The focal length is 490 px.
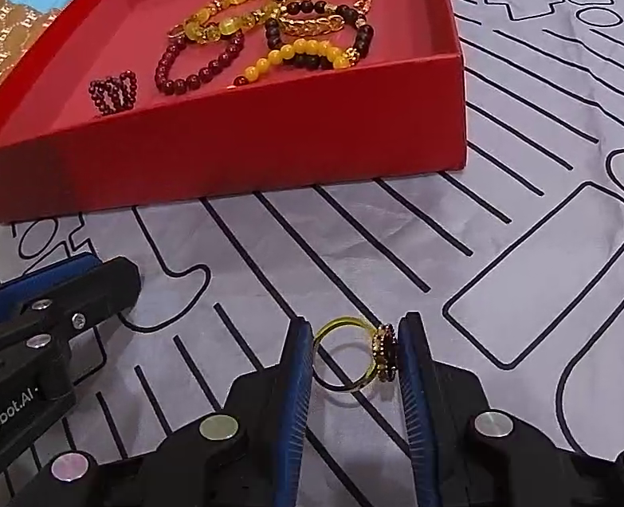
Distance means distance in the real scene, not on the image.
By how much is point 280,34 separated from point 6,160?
16.3 cm

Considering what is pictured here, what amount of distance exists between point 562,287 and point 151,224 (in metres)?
0.159

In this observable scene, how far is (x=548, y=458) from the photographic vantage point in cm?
6.6

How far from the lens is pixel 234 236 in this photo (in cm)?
18.5

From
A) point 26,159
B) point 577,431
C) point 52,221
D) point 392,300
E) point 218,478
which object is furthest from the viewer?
point 52,221

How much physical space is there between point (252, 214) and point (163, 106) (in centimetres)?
5.4

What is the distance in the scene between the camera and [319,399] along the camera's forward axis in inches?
5.58

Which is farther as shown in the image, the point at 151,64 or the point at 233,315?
the point at 151,64

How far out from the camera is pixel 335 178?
182 millimetres

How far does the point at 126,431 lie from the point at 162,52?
23.7 centimetres

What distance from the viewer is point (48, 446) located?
0.153 metres

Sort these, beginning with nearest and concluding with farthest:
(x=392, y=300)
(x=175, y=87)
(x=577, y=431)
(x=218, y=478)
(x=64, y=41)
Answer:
(x=218, y=478), (x=577, y=431), (x=392, y=300), (x=175, y=87), (x=64, y=41)

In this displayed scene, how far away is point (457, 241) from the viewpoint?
159 millimetres

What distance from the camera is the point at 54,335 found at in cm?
11.9

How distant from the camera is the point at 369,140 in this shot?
0.537ft

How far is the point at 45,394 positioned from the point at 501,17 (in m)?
0.259

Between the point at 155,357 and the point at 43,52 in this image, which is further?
the point at 43,52

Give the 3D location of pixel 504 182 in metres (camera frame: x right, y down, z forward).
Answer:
(0.069, -0.025, 0.167)

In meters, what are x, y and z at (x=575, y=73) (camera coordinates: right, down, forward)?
(0.118, -0.080, 0.189)

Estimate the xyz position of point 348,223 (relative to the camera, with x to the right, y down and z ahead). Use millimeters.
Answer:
(13, -11, 174)

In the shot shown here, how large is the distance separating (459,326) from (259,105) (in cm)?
9.4

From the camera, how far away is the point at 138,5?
354mm
